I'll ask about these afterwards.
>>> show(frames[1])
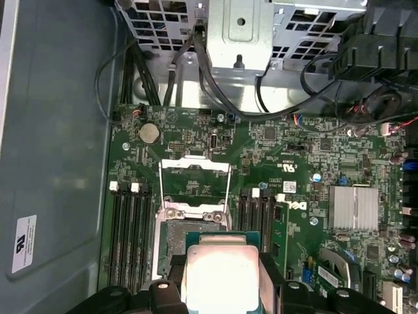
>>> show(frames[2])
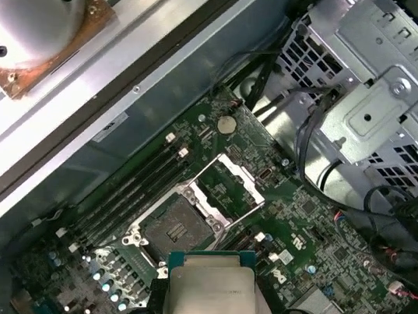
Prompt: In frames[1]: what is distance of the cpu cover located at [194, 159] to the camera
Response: It's about 21.6 cm away.

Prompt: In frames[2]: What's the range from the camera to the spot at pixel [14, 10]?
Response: About 27.9 cm from the camera.

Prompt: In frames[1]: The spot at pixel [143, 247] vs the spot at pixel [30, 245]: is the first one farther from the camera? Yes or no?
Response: yes

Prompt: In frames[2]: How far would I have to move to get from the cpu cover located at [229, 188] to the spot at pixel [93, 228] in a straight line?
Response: About 14.9 cm, straight-line.

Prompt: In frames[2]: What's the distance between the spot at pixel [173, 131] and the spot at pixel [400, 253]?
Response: ~26.3 cm

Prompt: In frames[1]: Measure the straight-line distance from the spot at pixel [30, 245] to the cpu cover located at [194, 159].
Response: Estimated: 12.5 cm.

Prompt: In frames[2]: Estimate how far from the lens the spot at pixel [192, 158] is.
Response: 31.2 cm from the camera.

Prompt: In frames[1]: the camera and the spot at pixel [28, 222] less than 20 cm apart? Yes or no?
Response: yes

